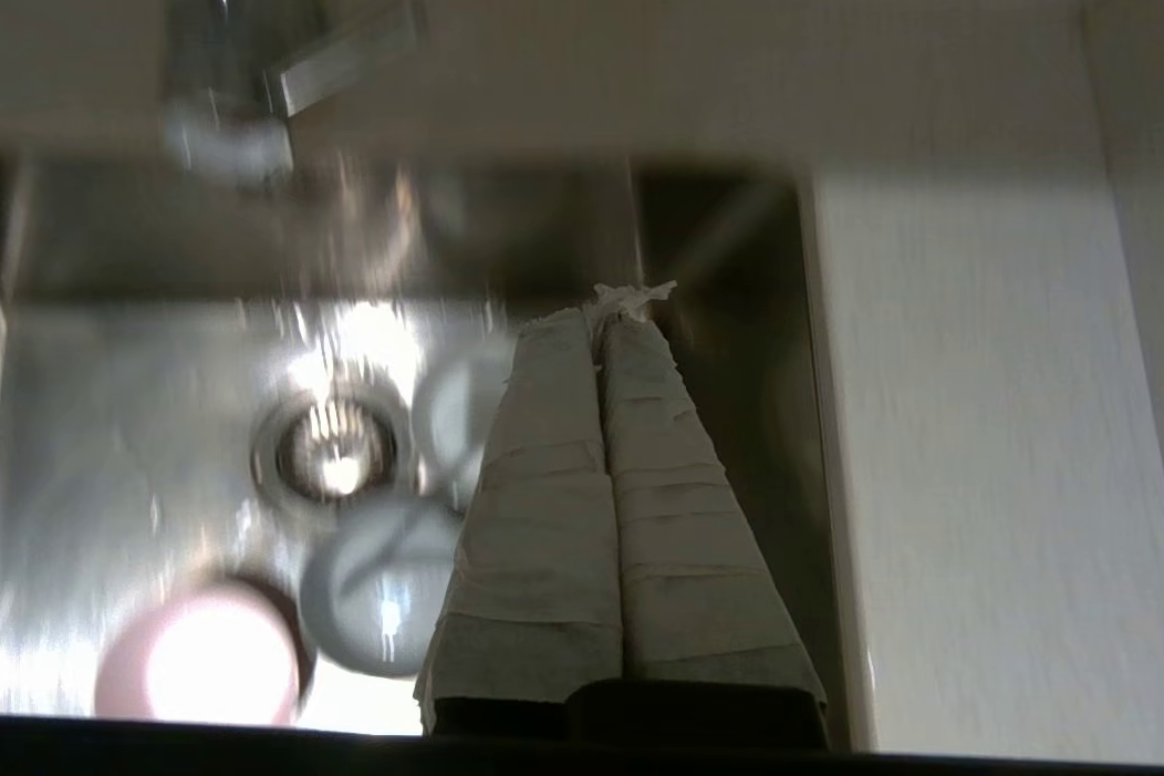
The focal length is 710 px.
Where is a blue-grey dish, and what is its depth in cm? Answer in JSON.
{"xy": [375, 587], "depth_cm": 48.3}
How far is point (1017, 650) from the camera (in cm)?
31.0
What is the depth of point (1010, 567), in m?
0.32
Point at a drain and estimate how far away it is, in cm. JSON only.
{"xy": [330, 454], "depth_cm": 50.1}
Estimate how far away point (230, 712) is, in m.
0.46
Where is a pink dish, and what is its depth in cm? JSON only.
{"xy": [197, 661], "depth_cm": 46.5}
